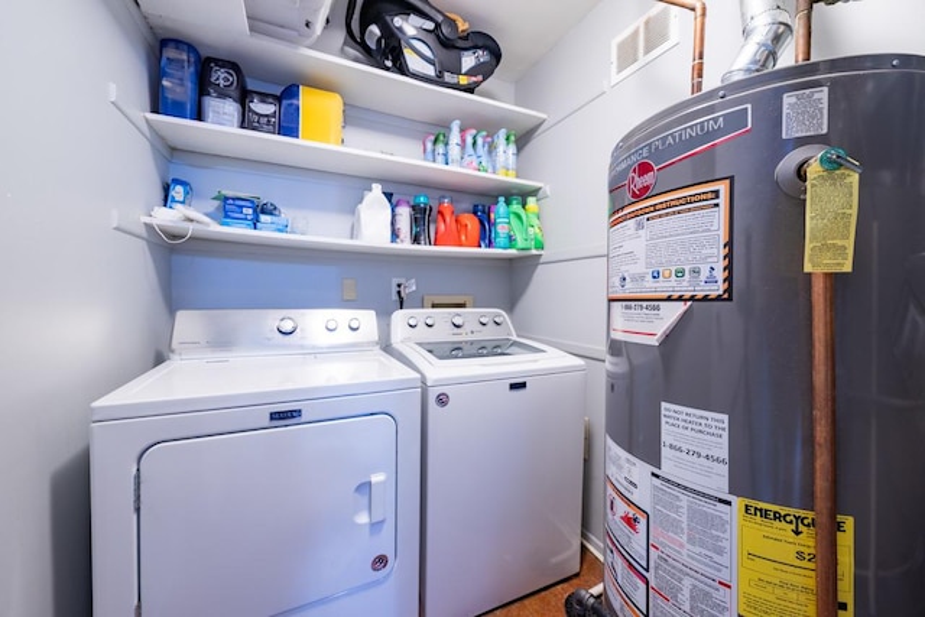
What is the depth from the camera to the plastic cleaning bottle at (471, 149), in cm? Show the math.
Edges: (468, 128), (470, 169)
True size across the view: about 24.0 cm
Size in pixels = sqrt((470 - 468)^2 + (169 - 128)^2) = 41 px
Focal length: about 350 px
Distance from the camera = focal length * true size / size in pixels = 350 * 24.0 / 41 = 204.9 cm
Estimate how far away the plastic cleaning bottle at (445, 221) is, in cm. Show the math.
Edges: (446, 196), (446, 246)
True size across the view: about 29.4 cm
Size in pixels = 246 - 196 = 50 px
Distance from the camera = focal length * true size / size in pixels = 350 * 29.4 / 50 = 205.8 cm
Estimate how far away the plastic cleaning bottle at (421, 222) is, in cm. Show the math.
Edges: (421, 193), (421, 245)
True size across the view: about 29.3 cm
Size in pixels = 245 - 193 = 52 px
Distance from the camera = focal length * true size / size in pixels = 350 * 29.3 / 52 = 197.2 cm
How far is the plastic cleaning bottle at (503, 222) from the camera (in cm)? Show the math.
Edges: (502, 196), (502, 249)
True size across the view: about 31.8 cm
Size in pixels = 249 - 196 = 53 px
Distance from the camera = focal length * true size / size in pixels = 350 * 31.8 / 53 = 210.0 cm
